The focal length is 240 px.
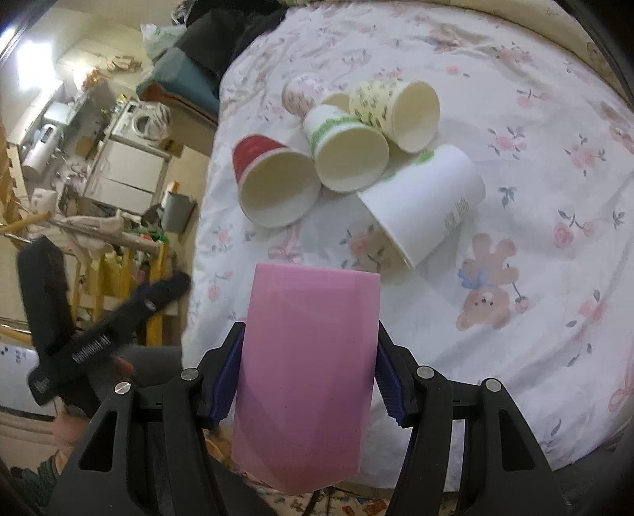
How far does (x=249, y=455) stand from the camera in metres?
0.08

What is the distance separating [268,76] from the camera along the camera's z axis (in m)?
0.38

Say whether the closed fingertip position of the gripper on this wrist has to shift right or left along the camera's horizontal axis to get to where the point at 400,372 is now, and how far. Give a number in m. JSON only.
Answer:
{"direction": "right", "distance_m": 0.032}

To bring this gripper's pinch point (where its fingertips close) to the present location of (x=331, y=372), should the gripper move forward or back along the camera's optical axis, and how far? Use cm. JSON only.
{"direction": "back", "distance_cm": 4.4}

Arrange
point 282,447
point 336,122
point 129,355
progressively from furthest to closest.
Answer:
point 129,355
point 336,122
point 282,447

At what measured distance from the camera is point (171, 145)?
2.910 feet

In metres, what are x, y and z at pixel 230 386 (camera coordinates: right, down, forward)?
(-0.029, 0.046, 0.081)

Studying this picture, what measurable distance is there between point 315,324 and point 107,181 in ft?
8.58

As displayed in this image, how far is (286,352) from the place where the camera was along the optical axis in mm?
87

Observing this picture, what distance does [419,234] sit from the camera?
14.1cm

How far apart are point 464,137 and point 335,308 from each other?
21.3 centimetres

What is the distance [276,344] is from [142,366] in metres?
0.35

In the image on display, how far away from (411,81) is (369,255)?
0.16 m

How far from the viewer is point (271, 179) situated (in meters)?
0.23

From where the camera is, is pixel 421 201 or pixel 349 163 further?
pixel 349 163

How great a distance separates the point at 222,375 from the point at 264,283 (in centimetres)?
3.9

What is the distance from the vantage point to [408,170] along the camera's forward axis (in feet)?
0.48

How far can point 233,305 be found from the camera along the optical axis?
0.943ft

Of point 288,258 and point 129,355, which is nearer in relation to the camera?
point 288,258

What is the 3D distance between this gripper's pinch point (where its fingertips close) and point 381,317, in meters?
0.09

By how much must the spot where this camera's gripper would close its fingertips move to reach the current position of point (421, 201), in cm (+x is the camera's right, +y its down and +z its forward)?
(7.0, -7.5, 0.8)

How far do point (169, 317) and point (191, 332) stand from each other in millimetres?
1364

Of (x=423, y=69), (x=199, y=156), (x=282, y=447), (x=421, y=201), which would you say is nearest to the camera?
(x=282, y=447)

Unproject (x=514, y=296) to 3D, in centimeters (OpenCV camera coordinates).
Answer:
(15.2, 2.4, 13.0)

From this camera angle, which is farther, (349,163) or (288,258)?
(288,258)

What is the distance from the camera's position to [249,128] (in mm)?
354

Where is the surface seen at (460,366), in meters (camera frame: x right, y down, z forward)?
(0.111, 0.074, 0.140)
